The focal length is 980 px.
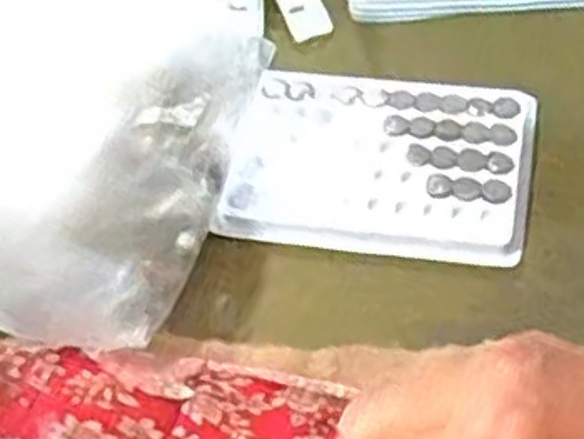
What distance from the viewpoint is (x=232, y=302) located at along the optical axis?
394 millimetres

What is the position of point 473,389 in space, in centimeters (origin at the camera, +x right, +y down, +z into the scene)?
(5.1, 4.8, 27.4)

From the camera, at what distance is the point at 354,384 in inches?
13.72

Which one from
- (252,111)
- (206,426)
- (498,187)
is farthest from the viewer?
(252,111)

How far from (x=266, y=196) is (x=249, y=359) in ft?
0.266

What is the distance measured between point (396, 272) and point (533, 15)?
164mm

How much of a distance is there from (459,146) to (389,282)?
7.2 cm

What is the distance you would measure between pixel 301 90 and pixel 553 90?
11.6 centimetres

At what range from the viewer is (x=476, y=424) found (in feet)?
0.853

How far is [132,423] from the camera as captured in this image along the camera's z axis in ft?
1.167

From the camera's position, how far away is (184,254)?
1.310 ft

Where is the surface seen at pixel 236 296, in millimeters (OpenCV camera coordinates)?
(-22, 31, 395)

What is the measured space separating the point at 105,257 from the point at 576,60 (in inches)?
9.24

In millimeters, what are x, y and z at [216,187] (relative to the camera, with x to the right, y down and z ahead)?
(-32, -13, 415)

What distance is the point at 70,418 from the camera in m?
0.360

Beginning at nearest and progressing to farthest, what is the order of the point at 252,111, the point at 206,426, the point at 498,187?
the point at 206,426 → the point at 498,187 → the point at 252,111

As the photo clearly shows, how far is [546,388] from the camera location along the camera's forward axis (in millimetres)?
262

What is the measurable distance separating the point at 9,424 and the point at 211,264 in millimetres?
98

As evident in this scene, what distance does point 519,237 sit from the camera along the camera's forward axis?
387 millimetres

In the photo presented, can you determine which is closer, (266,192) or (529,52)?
(266,192)

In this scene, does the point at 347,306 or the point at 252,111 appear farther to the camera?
the point at 252,111

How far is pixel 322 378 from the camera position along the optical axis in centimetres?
35.2

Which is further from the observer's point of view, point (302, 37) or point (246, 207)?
point (302, 37)
